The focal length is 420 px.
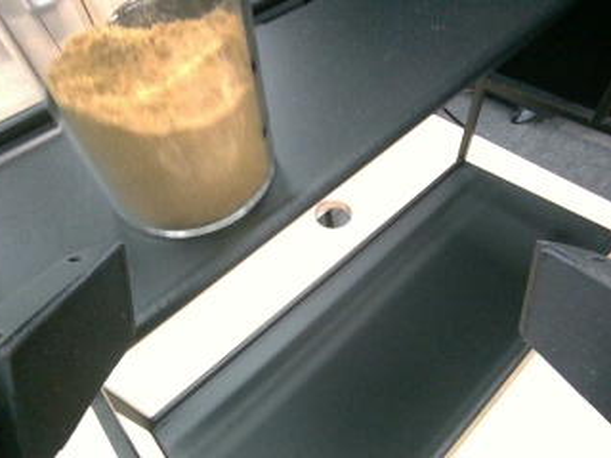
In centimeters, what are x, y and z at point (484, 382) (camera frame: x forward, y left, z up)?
(38.7, -16.3, -14.1)

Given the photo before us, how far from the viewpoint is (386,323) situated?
0.436 m

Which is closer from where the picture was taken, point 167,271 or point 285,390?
point 167,271

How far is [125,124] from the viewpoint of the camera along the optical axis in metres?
0.141

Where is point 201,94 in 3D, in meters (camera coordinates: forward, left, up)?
(0.143, 0.036, 0.047)

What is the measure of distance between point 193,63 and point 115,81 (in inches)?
1.03

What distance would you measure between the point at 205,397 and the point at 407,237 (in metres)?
0.289

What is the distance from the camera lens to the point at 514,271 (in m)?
0.459

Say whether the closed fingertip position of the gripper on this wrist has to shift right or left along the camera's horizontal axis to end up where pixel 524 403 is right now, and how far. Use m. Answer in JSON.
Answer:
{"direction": "right", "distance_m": 0.194}

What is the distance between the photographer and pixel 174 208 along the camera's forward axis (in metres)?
0.165

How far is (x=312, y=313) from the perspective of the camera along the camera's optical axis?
45.1cm

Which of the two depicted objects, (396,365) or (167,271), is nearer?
(167,271)

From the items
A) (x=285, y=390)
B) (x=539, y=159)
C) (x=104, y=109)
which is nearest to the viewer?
(x=104, y=109)

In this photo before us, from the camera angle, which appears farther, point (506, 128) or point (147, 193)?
point (506, 128)

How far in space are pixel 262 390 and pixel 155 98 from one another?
335 millimetres

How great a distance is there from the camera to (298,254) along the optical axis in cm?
50.9

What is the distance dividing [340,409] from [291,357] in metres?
0.070

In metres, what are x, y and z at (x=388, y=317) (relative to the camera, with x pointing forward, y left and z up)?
(0.440, -0.087, -0.093)

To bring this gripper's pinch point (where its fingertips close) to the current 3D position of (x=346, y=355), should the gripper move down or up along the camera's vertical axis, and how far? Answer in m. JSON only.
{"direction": "down", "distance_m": 0.120}

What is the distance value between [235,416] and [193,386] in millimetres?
55

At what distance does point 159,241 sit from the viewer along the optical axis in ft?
0.563

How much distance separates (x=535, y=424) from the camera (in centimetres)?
37.1

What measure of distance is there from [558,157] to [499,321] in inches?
52.42

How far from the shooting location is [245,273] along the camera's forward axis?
49.8cm

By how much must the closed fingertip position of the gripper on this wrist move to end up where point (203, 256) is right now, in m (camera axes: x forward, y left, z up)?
(0.049, 0.045, -0.003)

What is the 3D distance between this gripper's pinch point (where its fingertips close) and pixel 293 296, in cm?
36.4

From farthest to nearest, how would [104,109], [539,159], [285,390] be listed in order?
[539,159] → [285,390] → [104,109]
